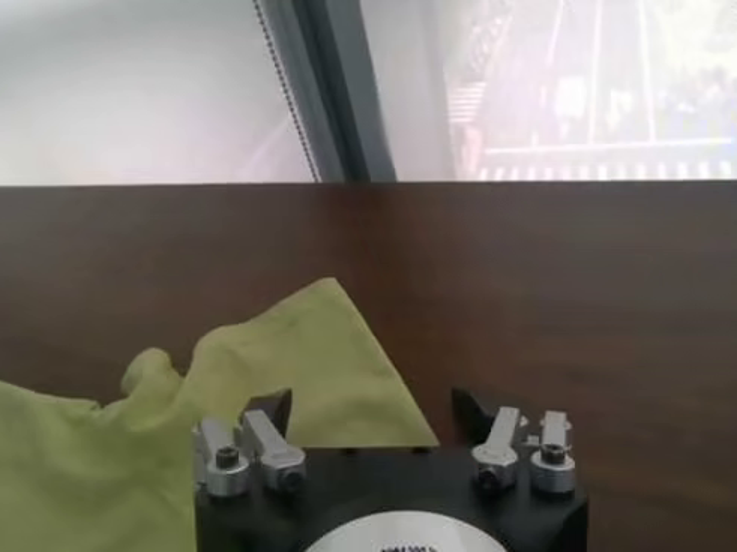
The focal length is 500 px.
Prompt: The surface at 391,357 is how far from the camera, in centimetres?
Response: 27.1

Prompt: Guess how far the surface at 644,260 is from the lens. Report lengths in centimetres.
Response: 28.9

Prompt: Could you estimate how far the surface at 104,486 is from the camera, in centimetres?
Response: 23.9

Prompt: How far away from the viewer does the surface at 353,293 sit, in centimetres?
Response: 31.7

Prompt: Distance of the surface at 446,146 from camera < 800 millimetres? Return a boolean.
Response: true

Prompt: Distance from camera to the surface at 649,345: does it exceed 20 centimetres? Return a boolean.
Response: true

